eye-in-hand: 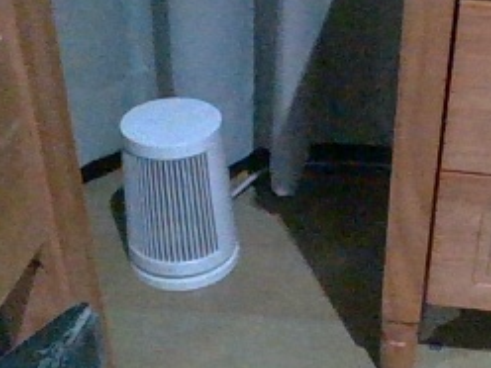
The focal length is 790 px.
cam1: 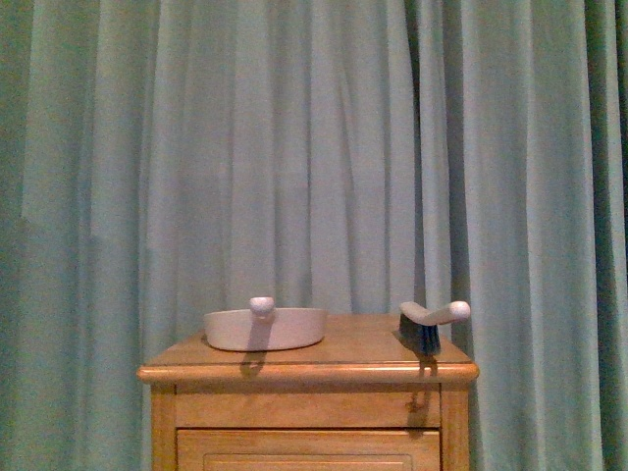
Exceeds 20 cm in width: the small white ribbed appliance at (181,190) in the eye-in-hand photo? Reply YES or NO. NO
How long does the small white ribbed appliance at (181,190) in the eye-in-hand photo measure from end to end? I'd say 22.2 cm.
